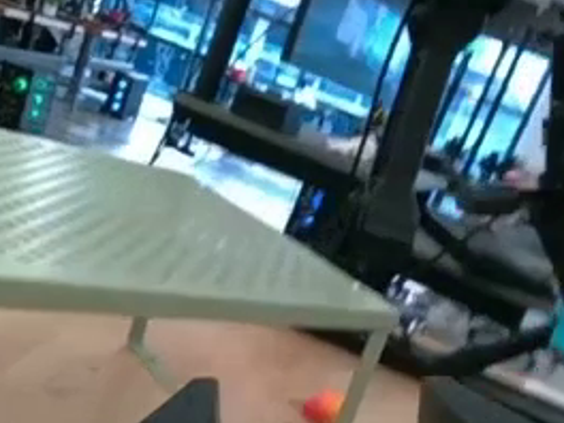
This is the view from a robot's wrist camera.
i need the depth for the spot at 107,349 approximately 1.8 ft
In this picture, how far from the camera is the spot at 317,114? approximately 4.3 ft
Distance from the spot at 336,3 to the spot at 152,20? approximately 12.0 ft
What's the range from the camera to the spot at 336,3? approximately 4.0 ft
